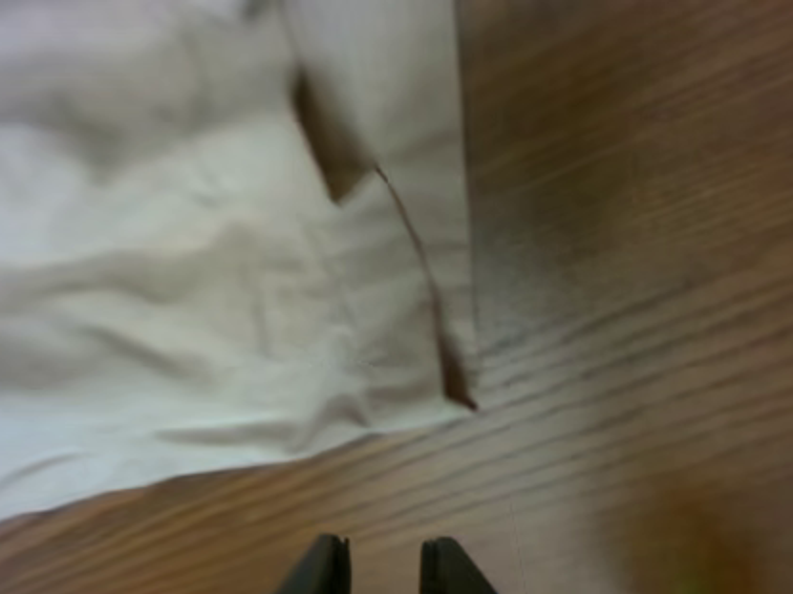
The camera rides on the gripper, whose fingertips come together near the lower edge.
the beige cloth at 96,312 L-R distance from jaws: 3.9 in to the left.
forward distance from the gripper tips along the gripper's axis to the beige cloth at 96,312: 4.9 in.
